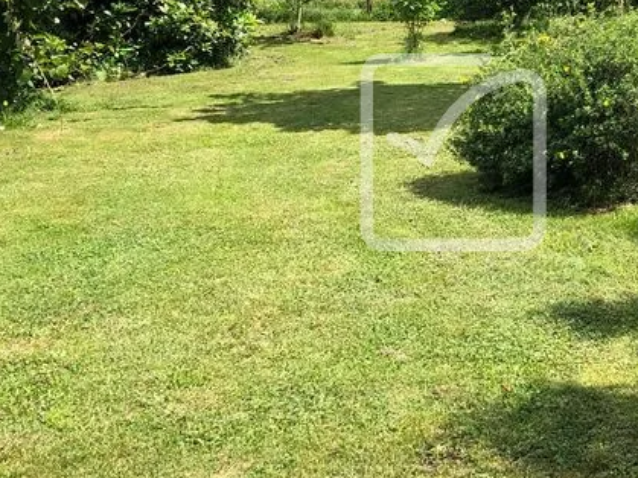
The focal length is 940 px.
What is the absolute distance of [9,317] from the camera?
4.72 m

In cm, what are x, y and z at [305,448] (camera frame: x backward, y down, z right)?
(-333, 71, -4)

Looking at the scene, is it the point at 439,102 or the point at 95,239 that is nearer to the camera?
the point at 95,239

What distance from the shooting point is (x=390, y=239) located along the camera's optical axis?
551 cm

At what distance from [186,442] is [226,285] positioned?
159 cm

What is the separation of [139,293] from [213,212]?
144 centimetres

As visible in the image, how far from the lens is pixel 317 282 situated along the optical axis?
491 centimetres

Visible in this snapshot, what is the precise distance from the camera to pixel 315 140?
845 cm

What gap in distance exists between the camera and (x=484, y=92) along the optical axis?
6490mm

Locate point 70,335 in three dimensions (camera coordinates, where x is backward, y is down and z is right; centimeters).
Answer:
(-445, 42, -109)

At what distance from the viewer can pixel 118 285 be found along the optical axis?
16.6 ft

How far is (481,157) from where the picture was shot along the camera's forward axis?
6.36 metres

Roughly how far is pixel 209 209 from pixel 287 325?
2121 millimetres

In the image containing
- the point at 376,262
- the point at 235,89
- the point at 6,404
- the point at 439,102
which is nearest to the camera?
the point at 6,404

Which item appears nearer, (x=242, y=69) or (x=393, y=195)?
(x=393, y=195)

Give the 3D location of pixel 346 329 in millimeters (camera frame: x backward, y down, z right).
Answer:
(-4299, 401, 132)

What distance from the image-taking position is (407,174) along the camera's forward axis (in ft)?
23.1

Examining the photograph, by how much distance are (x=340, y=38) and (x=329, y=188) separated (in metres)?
11.8

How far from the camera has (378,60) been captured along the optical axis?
14248 mm

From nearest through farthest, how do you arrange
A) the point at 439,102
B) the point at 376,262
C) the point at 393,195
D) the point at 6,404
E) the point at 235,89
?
1. the point at 6,404
2. the point at 376,262
3. the point at 393,195
4. the point at 439,102
5. the point at 235,89

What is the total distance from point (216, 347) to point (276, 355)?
284 mm

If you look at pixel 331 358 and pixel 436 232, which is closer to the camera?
pixel 331 358

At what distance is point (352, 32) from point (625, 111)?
13861 mm
